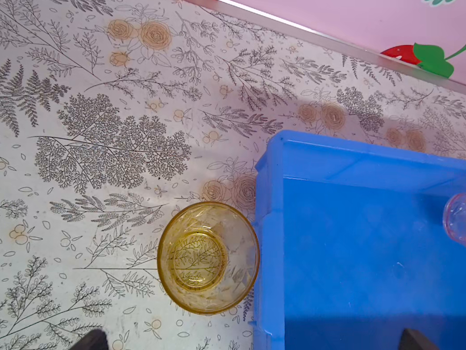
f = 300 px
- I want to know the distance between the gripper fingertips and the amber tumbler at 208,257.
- 24.4 centimeters
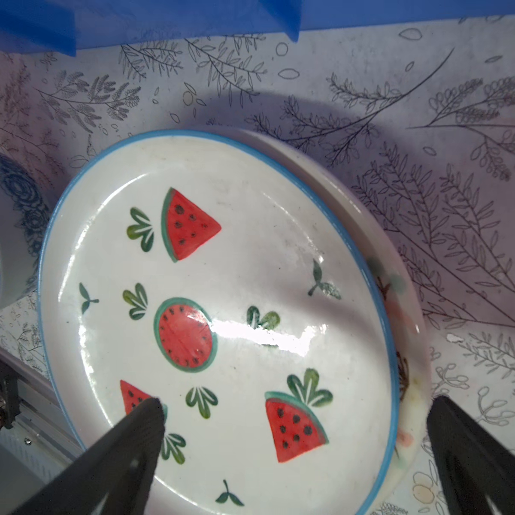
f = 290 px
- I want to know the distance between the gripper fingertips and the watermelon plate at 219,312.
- 6.9 centimeters
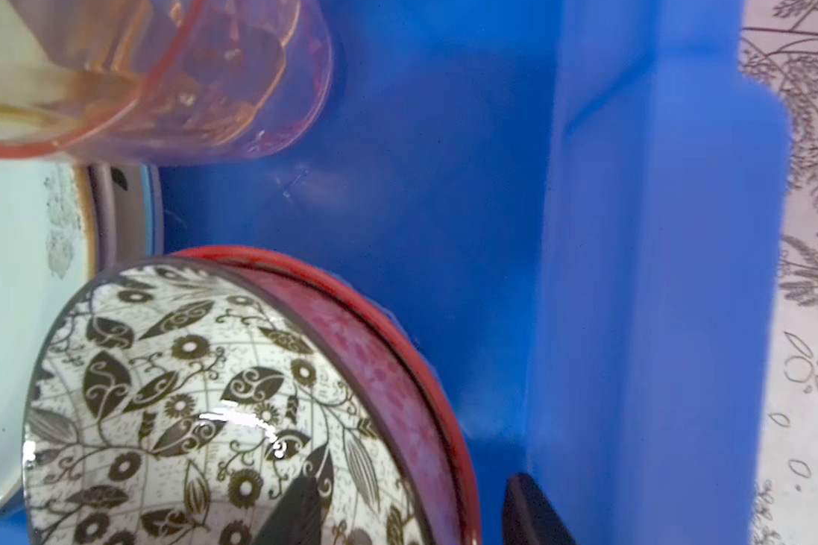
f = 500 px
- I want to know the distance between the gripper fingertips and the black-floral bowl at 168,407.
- 8.9 centimeters
